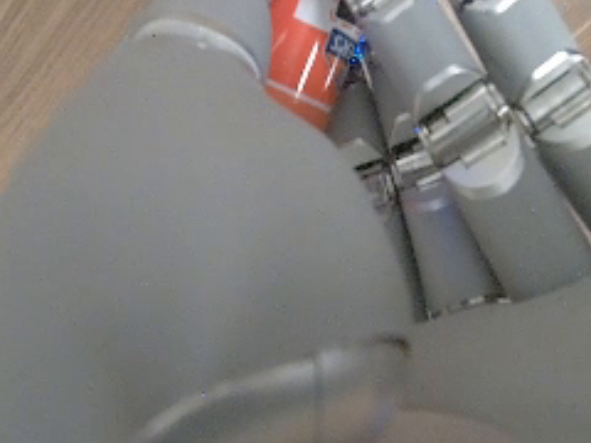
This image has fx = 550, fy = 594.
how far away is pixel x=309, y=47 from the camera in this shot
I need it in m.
0.125

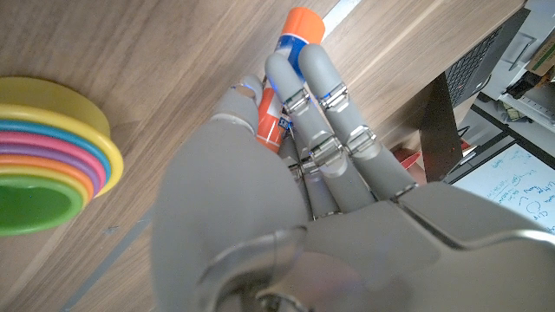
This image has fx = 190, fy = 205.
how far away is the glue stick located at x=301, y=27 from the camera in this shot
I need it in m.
0.123

